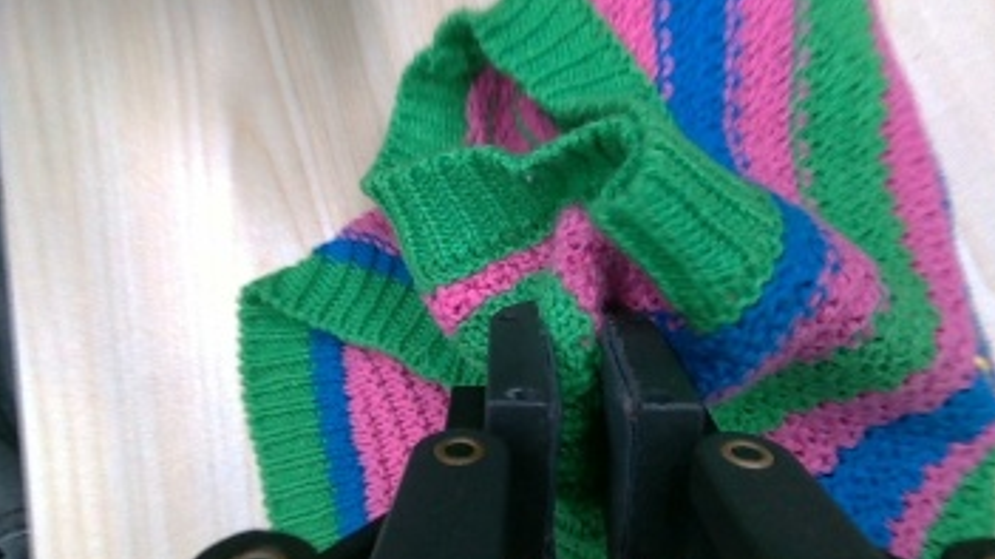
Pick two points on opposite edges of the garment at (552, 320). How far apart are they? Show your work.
True size: about 14.5 cm
Opposite edges: (248, 403), (949, 213)
Apparent size = sqrt((949 - 248)^2 + (403 - 213)^2) = 726 px
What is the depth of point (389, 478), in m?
0.121
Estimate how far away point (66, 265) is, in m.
0.163
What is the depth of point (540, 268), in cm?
10.6
